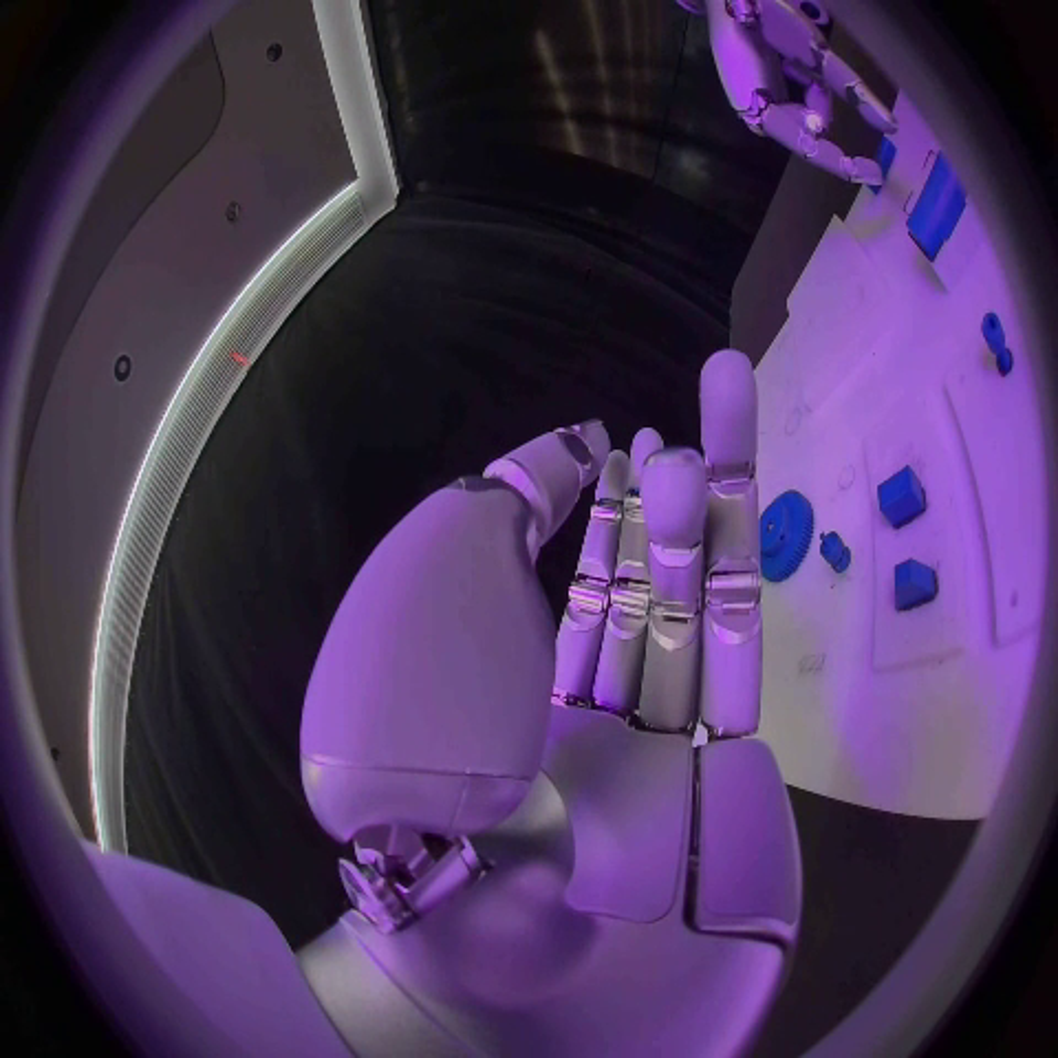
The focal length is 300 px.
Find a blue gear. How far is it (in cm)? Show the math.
Location: (787, 523)
Edge pixels: (786, 492), (786, 578)
Size in pixels = 578 − 492 = 86 px
Actual size ≈ 5.3 cm
Depth = focal length × actual size ÷ size in pixels = 300 × 5.3 ÷ 86 = 18.5 cm
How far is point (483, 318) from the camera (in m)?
0.770
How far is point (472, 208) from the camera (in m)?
1.004
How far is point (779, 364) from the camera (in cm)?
25.5
